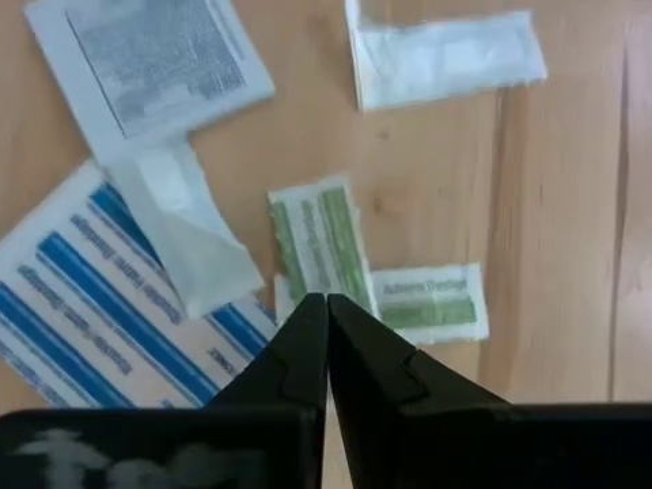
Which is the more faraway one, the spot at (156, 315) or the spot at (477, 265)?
spot at (477, 265)

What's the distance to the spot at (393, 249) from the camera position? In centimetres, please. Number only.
12.8

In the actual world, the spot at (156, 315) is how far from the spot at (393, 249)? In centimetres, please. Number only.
6.7

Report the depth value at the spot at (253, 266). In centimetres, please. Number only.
11.8

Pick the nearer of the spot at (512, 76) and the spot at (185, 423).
spot at (185, 423)

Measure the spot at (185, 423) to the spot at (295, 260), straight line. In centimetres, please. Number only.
8.8

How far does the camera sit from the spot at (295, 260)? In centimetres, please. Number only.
12.2

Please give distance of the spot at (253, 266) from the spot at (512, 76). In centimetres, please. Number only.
9.7

